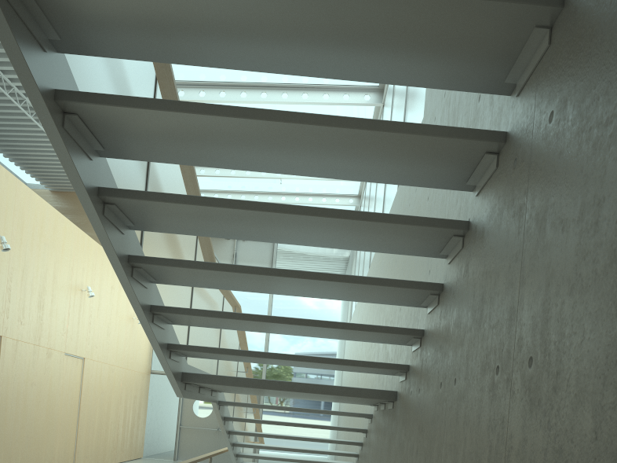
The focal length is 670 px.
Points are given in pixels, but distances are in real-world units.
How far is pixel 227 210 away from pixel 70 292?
29.4 ft

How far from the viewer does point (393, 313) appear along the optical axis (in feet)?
17.7

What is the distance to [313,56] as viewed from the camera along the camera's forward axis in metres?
2.32

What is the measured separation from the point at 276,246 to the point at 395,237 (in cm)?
1406

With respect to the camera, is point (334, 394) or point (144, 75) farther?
point (334, 394)

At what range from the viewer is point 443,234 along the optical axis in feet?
9.47

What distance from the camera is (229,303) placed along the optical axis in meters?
6.32

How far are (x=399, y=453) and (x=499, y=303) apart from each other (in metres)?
2.20

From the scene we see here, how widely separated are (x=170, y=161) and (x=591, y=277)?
1.87 meters

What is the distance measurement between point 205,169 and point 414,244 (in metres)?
11.2

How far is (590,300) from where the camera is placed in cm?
140

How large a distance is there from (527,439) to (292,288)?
1992mm

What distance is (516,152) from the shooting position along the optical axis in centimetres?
222

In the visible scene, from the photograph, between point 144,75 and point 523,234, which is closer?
point 523,234

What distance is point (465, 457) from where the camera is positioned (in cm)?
227

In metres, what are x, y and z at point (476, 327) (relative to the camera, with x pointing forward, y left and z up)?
(2.42, -0.61, -0.34)

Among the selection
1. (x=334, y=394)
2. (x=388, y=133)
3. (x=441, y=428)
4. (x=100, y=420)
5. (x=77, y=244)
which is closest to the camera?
(x=388, y=133)

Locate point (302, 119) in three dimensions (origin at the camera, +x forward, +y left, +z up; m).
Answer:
(2.40, 0.02, 0.36)

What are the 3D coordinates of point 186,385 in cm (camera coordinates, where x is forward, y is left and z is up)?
(473, 89, -109)

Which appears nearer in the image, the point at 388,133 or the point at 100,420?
the point at 388,133

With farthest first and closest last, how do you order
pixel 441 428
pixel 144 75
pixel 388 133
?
pixel 144 75 > pixel 441 428 > pixel 388 133

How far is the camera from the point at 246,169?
9.36 ft

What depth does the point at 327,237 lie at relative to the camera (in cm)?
311
